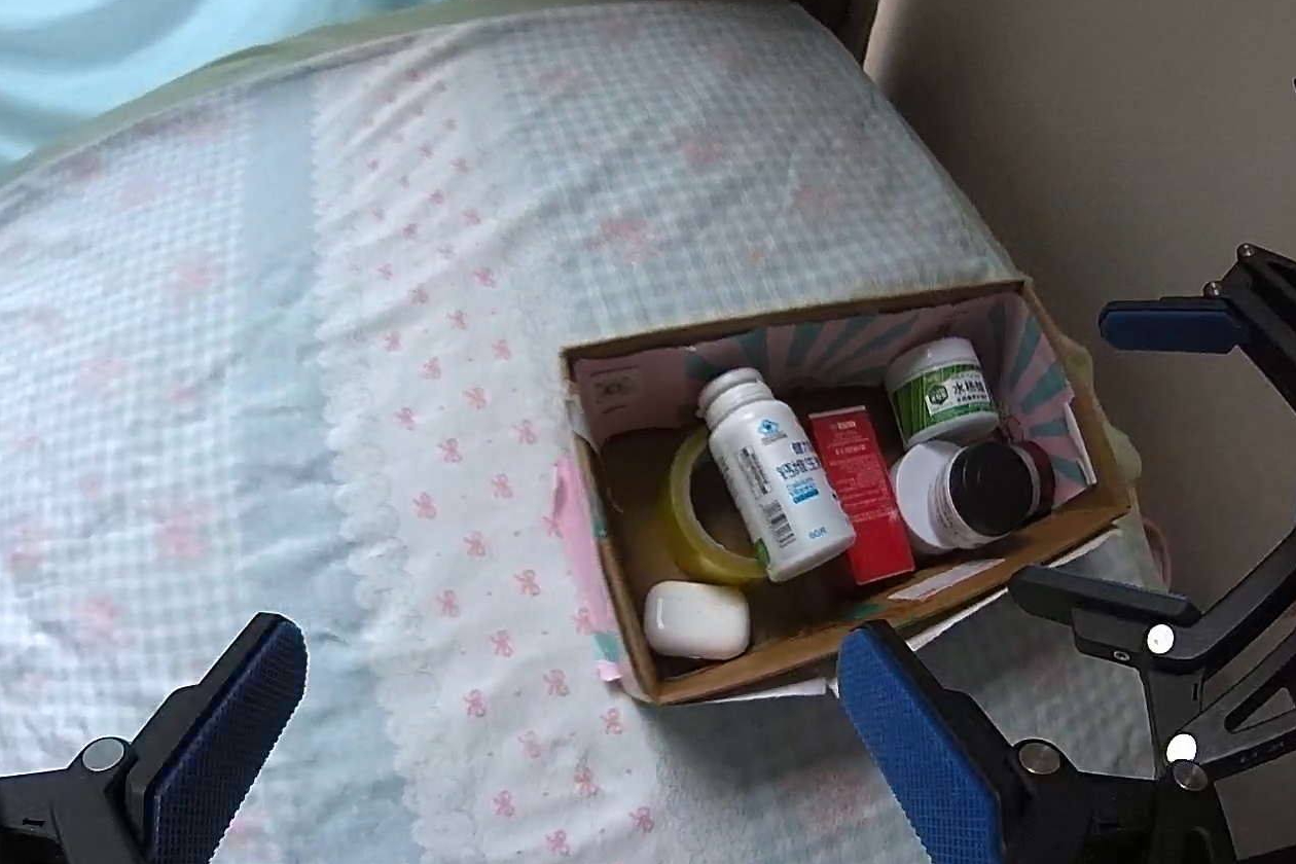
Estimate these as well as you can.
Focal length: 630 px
Operator: Excluding the object nearer the left edge of the view, which one remains, the green-labelled jar at pixel (938, 393) or the tape roll? Answer in JSON.
Robot: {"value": "the green-labelled jar"}
Operator: If a divider were set up midway between the green-labelled jar at pixel (938, 393) and the tape roll, which compartment would the tape roll end up in, from the camera's view: right or left? Answer in JSON.
Robot: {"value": "left"}
Operator: Relative to the black-lidded jar at pixel (980, 491), is steering to the left a move toward or away from it? Answer in JSON.
Robot: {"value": "away from"}
